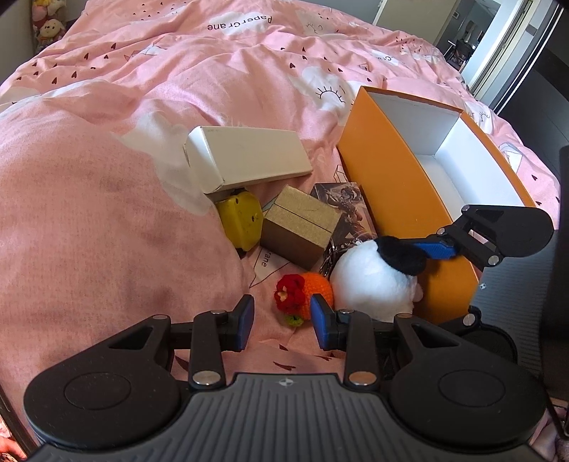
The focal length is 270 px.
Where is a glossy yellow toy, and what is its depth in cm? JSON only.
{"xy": [239, 222], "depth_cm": 23.2}
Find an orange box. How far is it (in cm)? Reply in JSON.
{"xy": [387, 199], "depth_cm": 27.7}
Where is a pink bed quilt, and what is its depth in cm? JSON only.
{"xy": [107, 213], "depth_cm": 12.4}
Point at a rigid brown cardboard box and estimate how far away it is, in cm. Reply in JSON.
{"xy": [300, 227], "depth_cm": 22.6}
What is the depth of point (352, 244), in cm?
27.3
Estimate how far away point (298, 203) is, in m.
0.236
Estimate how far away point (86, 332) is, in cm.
8.5
